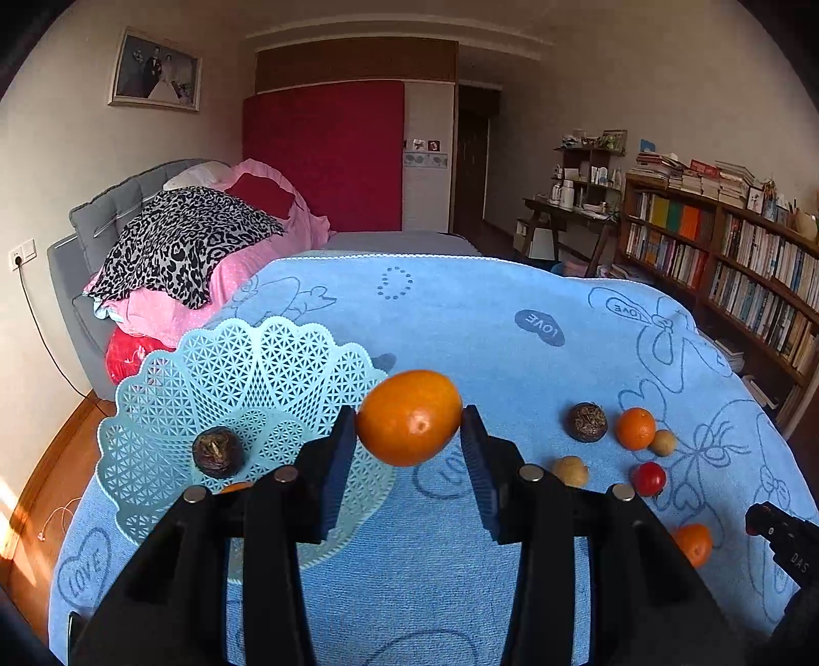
**After a quarter turn clockwise, is the dark round fruit seen at [217, 452] below or above the beige fruit seen at [569, 468]?**
above

**Suppose the image is mirrored so that its left and right trade places. Is the beige fruit seen at [569, 468] then on the left or right side?**
left

**If a sonar at the camera pinged, whose echo would come back first, the beige fruit seen at [569, 468] or the small orange seen at [408, 417]?**
the small orange

**A speaker who always confuses left and right asks for 'the left one' of the dark round fruit seen at [217, 452] and the small orange seen at [408, 417] in this picture. Which do they actually want, the dark round fruit seen at [217, 452] or the small orange seen at [408, 417]?**
the small orange

